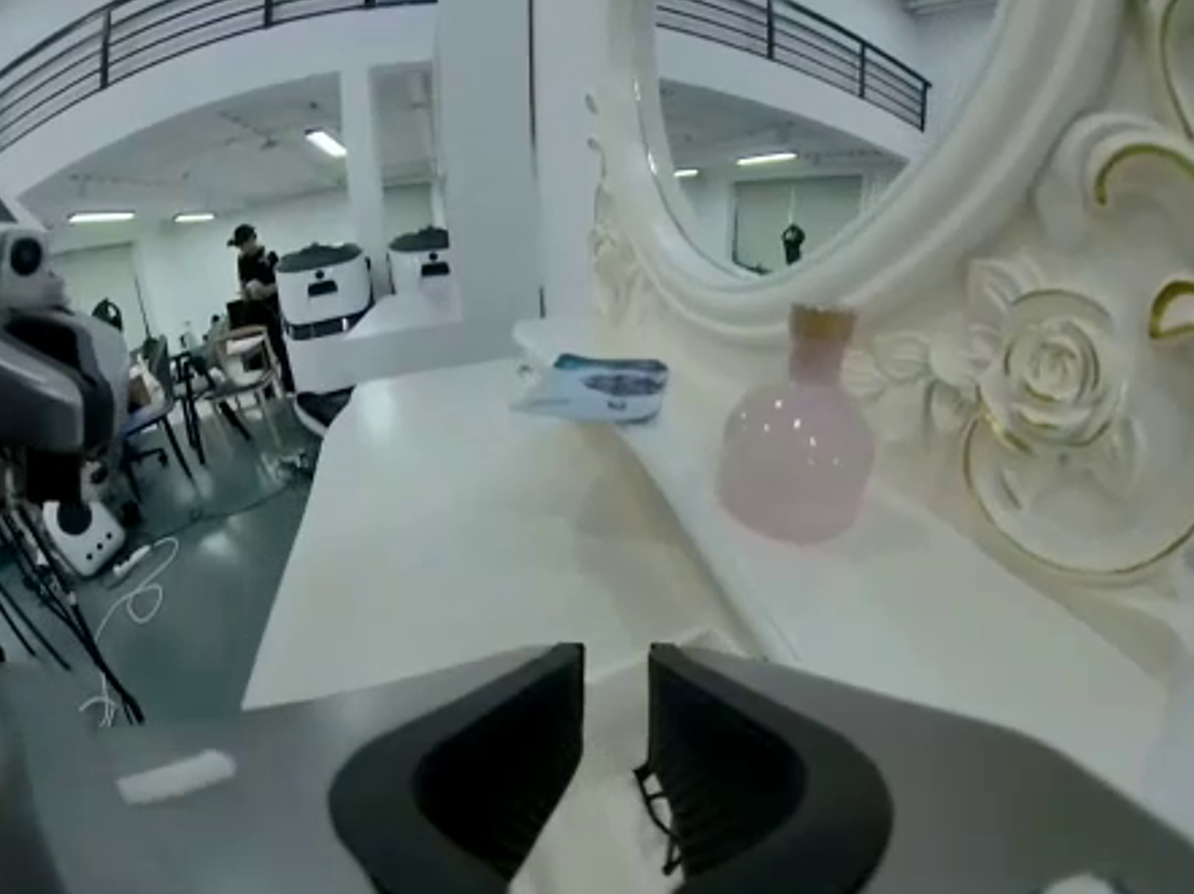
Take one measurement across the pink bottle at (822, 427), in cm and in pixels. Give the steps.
True size ≈ 6.7 cm
Endpoints: (738, 406), (874, 440)
Size in pixels = √((874 − 738)² + (440 − 406)²) = 140 px
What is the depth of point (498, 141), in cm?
99.7
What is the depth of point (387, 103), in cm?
282.7
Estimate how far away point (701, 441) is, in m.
0.28
